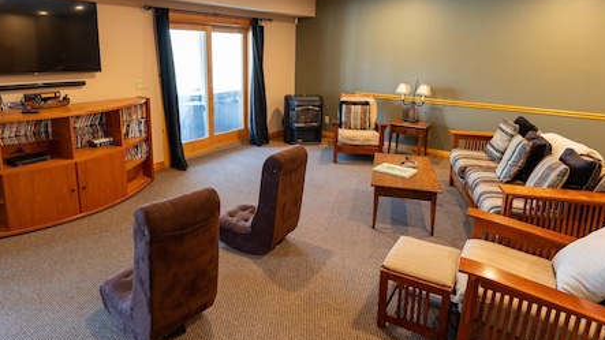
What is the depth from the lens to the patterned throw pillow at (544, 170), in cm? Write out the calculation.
Edge pixels: (530, 174), (568, 174)
Actual size across the line of sight: about 29.6 cm
Size in pixels = 568 - 530 = 38 px
Focal length: about 370 px
Distance from the camera = focal length * actual size / size in pixels = 370 * 29.6 / 38 = 288.2 cm
